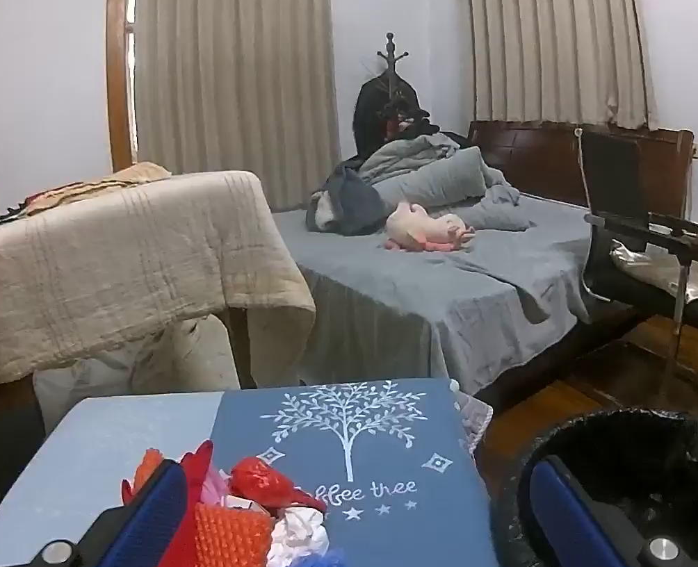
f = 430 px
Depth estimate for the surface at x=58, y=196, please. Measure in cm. The depth is 77.5 cm.
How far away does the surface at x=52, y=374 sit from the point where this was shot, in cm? Its depth is about 168.6 cm.
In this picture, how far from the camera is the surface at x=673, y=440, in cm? Roughly 38.9 cm.
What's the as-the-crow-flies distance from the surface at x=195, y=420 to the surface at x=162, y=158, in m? It's about 2.327 m.
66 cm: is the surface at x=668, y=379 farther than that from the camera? yes
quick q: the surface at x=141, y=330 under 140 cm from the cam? yes
